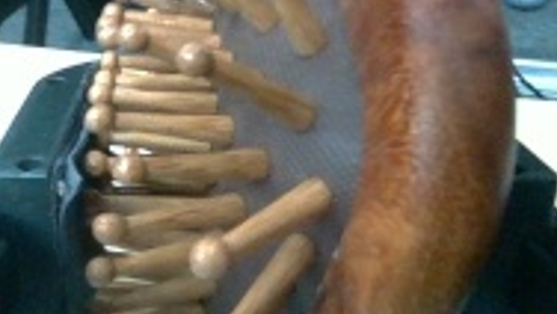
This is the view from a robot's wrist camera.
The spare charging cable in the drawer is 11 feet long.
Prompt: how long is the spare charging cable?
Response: 11 feet

Prompt: Tell me the distance from the viewpoint to the surface at column 93, row 259. In inches, please.
Response: Approx. 3.2 in

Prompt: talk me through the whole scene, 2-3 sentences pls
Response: Lots of light wooden pins with rounded tips stick out from a grey textured pad, most of them pointing left. A thick, shiny brown curved rim runs down the right side. Behind it there's a dark casing, a pale surface and some blurry dark shapes at the top.

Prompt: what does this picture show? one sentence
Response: A close-up of what looks like a wooden-bristled hairbrush, with ball-tipped pins on a grey pad and a shiny brown wooden rim.

Prompt: Tell me how far into the scene the surface at column 199, row 167 sits, measured from the camera. In inches, please.
Response: Approx. 3.4 in

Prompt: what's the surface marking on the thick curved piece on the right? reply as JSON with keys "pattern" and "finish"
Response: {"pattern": "mottled reddish-brown grain", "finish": "glossy"}

Prompt: The hairbrush at pixel column 377, row 114 is how far from the camera, in inches?
Response: Approx. 2.4 in

